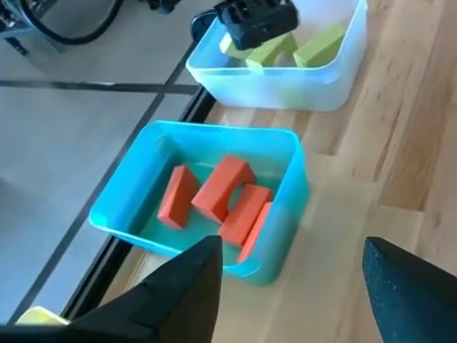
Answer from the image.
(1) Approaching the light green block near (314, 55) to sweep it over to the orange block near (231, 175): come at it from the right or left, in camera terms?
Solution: right
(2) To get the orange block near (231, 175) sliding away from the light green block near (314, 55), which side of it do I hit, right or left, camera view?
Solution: right
